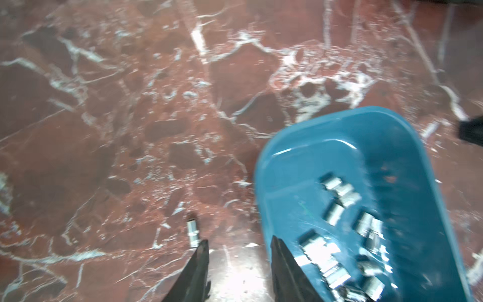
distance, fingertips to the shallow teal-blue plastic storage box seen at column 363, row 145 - 197 mm.
